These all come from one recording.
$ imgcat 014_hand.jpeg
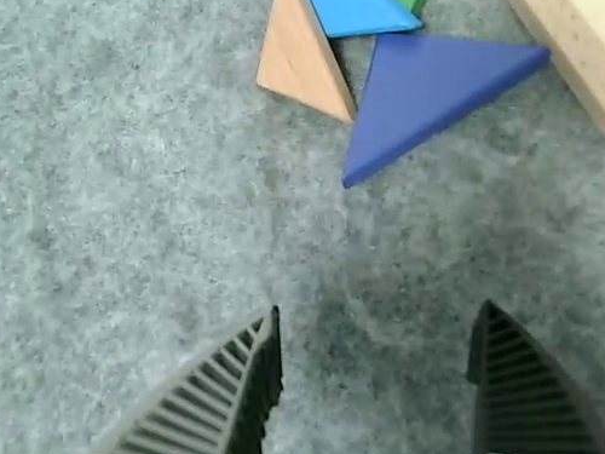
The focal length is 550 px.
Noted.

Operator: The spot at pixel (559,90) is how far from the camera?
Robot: The spot at pixel (559,90) sits about 13.2cm away.
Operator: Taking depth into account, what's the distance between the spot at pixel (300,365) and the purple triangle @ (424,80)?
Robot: Estimated: 7.8cm.
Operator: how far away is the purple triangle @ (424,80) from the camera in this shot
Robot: I'd estimate 13.9cm.
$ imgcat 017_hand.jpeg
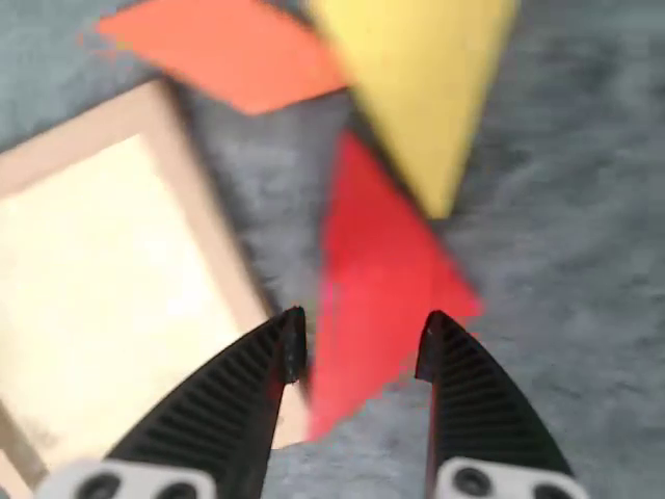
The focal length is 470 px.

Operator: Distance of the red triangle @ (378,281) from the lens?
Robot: I'd say 15.6cm.
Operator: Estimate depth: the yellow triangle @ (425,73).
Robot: I'd say 12.5cm.
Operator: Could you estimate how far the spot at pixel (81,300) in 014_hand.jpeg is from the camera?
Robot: I'd estimate 15.6cm.
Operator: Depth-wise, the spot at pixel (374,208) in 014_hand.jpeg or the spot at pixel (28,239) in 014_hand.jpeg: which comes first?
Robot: The spot at pixel (374,208) in 014_hand.jpeg, by the look of it.
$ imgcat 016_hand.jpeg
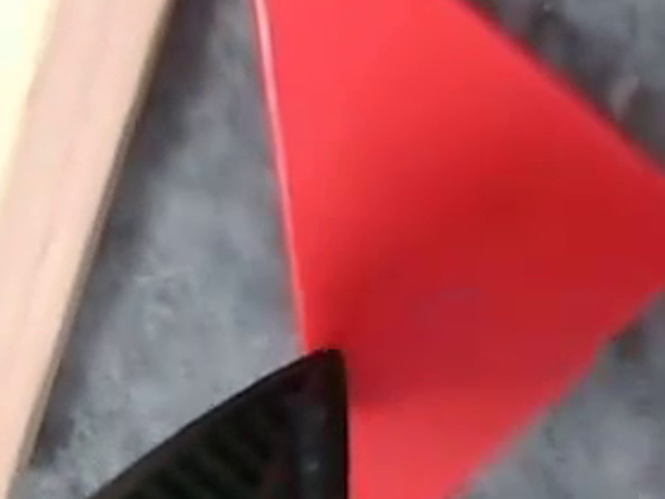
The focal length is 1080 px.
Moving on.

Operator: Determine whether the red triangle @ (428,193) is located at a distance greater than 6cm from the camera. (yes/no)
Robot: Yes.
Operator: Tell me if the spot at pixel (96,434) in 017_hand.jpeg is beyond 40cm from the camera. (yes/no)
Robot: No.
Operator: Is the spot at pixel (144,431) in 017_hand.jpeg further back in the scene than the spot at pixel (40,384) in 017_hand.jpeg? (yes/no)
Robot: No.
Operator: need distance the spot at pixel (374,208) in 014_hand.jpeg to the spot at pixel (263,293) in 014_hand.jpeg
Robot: Approximately 3.6cm.
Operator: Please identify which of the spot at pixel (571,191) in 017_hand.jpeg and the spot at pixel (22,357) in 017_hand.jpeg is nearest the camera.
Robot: The spot at pixel (571,191) in 017_hand.jpeg is closest.
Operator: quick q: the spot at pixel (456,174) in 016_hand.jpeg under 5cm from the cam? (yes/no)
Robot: No.
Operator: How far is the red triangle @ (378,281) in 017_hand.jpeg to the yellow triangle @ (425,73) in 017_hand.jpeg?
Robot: My estimate is 6.6cm.
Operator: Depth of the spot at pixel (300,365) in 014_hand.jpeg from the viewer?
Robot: Depth: 13.5cm.
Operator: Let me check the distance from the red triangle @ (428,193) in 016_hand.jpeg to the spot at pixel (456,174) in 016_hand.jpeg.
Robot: About 0.4cm.
